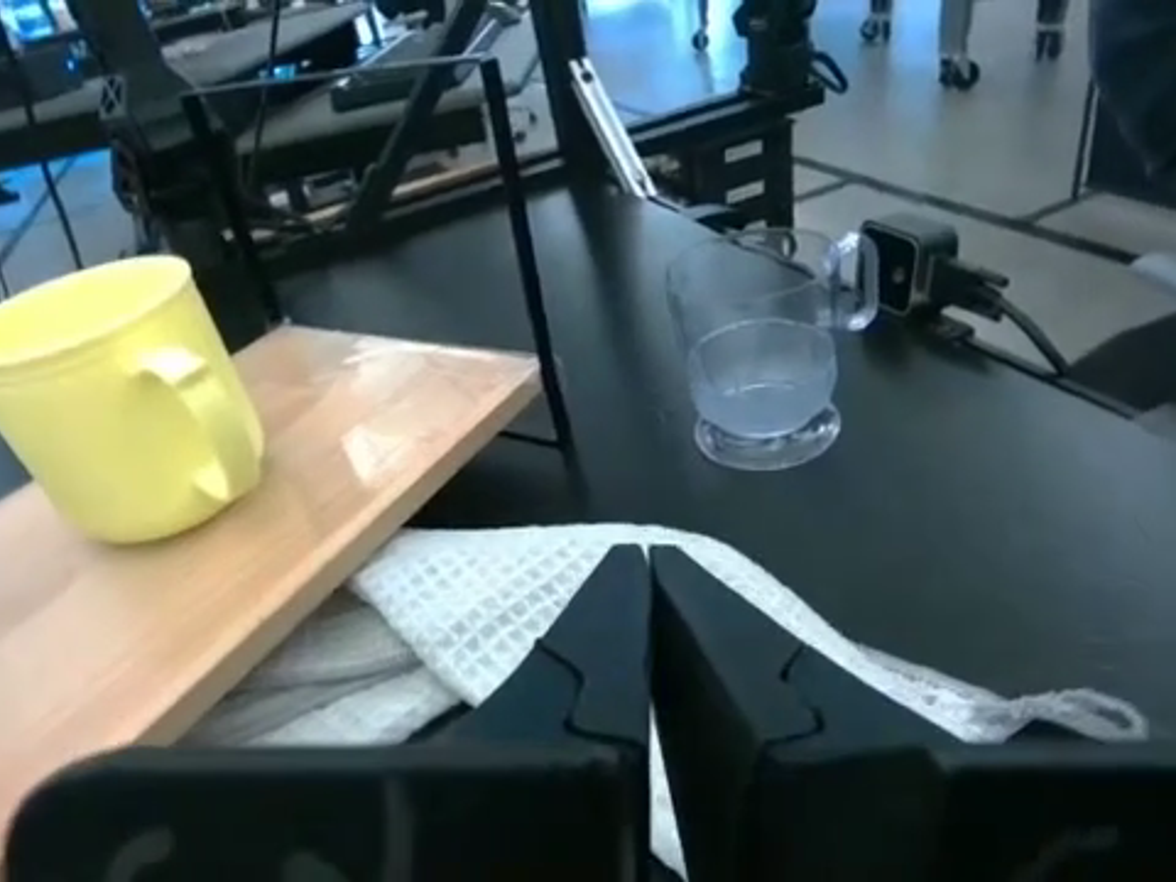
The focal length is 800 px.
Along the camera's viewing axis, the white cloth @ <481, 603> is 0.282 metres out.
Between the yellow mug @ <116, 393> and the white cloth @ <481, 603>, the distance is 0.144 metres.
